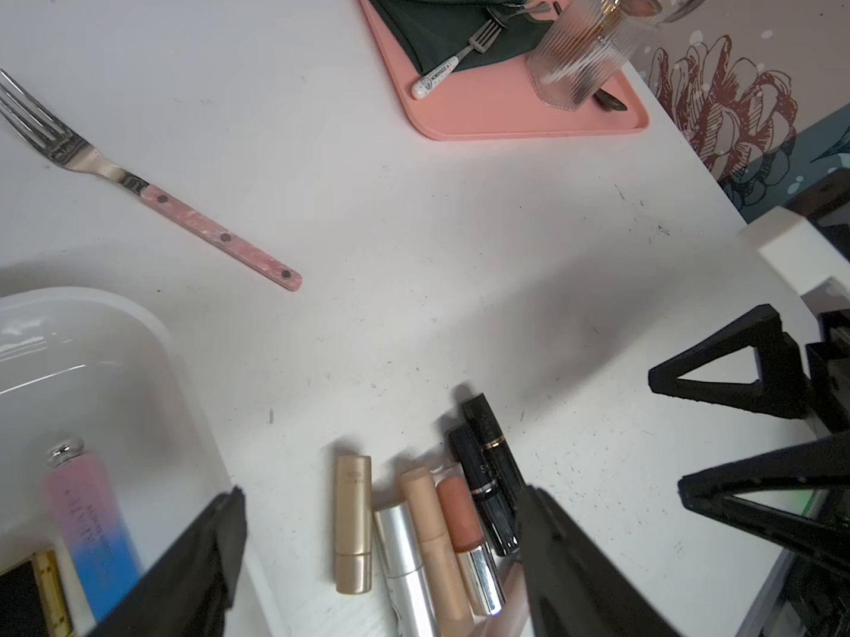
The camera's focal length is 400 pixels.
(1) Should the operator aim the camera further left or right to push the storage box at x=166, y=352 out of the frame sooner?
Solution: right
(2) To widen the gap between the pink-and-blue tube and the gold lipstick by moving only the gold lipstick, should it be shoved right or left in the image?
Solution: right
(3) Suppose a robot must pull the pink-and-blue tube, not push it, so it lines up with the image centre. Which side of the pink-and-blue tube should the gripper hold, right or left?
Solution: right
